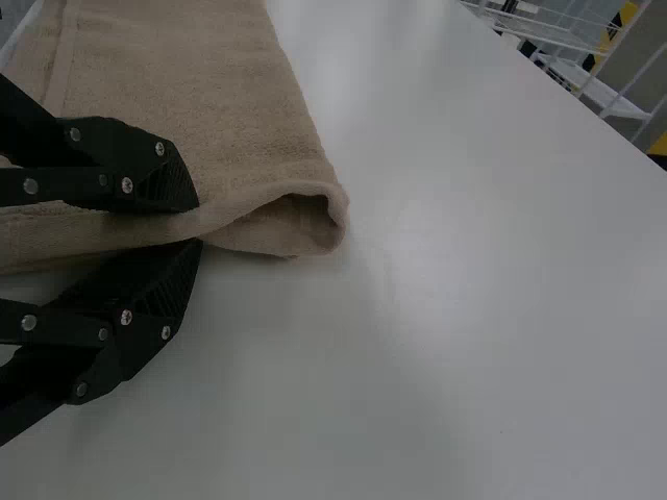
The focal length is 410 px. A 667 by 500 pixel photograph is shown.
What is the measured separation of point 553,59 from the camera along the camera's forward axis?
1.99 metres

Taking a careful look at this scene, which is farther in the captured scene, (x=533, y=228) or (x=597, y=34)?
(x=597, y=34)

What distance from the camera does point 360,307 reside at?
196mm

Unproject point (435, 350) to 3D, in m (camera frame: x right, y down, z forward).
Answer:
(0.045, 0.048, 0.189)

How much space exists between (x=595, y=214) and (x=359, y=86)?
0.21m

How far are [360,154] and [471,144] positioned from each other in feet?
0.35

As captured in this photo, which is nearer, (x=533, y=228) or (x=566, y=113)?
(x=533, y=228)

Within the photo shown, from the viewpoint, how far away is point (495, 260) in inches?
9.43

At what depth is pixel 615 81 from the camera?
203.4 cm

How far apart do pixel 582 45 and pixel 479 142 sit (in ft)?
6.95

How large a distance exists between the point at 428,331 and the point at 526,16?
1.91 metres

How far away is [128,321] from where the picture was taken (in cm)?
13.1

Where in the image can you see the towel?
[188, 94]

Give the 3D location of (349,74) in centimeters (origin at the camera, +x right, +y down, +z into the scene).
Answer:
(1.0, -15.6, 36.8)

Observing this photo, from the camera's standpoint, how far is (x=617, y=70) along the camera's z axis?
79.90 inches

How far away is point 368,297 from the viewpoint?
7.91 inches

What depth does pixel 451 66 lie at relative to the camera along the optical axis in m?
0.44

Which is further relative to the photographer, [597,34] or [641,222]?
[597,34]
